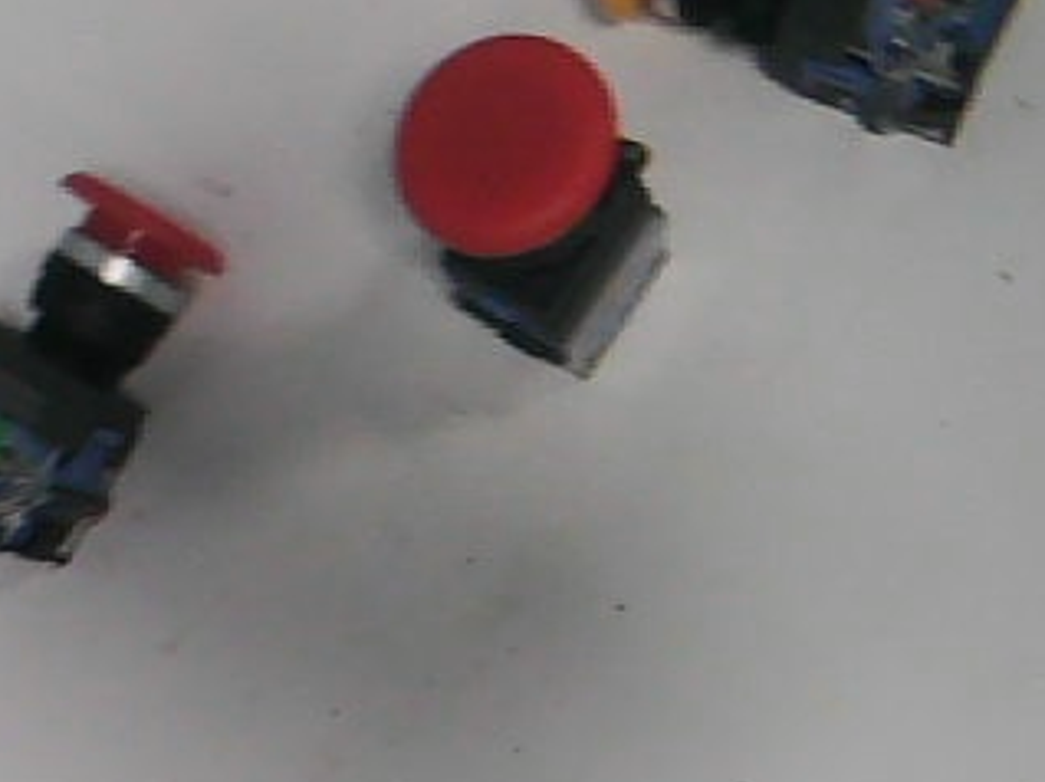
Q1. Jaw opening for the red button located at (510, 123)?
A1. 3.6 cm

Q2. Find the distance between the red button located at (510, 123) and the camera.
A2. 26.0 cm

